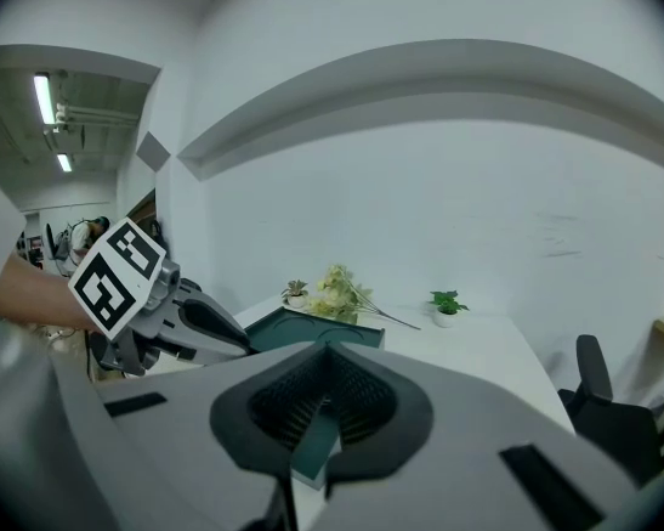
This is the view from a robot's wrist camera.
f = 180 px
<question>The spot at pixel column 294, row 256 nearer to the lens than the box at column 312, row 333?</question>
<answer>No</answer>
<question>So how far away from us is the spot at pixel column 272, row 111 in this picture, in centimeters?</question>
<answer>Roughly 54.8 cm</answer>
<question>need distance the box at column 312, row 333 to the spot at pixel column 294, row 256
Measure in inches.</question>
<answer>Roughly 16.5 in</answer>
